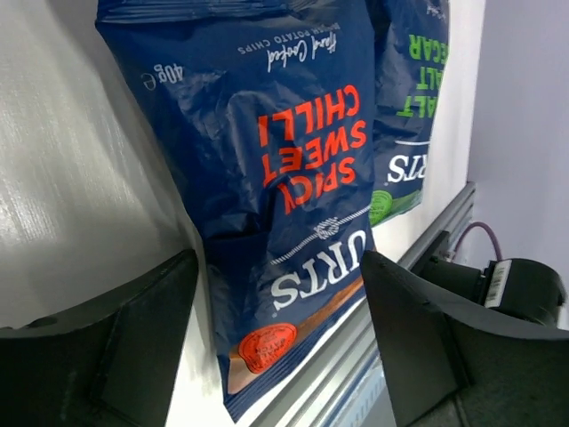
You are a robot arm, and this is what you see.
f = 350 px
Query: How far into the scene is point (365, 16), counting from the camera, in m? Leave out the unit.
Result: 0.161
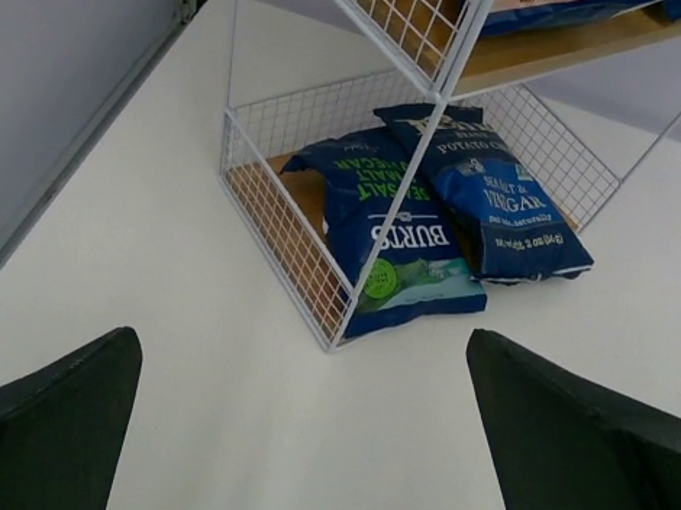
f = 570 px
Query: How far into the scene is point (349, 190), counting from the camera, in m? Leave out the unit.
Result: 0.438
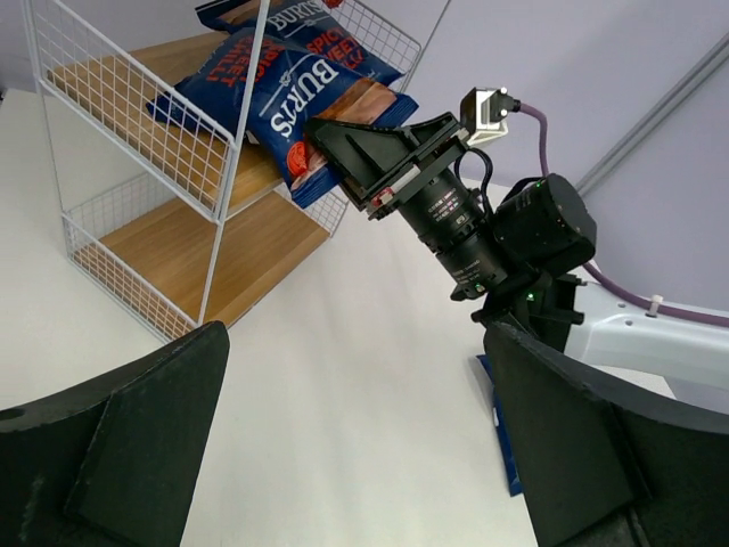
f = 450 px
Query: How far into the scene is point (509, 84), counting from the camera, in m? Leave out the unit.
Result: 0.826
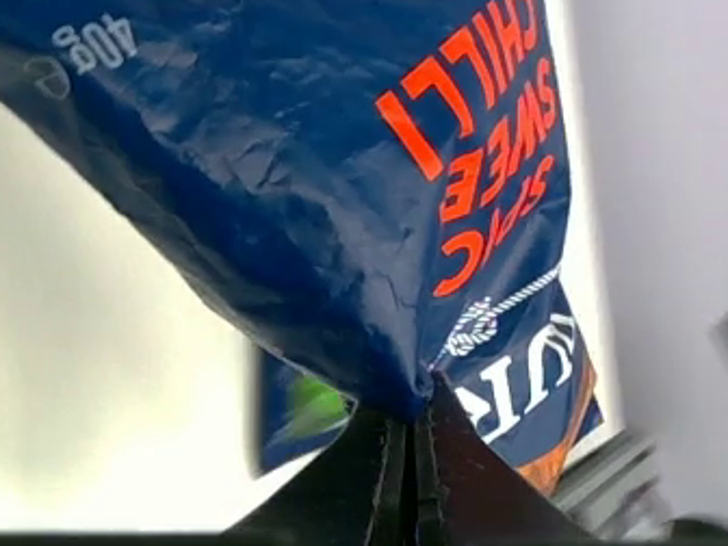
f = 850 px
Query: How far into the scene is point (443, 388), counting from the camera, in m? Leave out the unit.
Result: 0.132
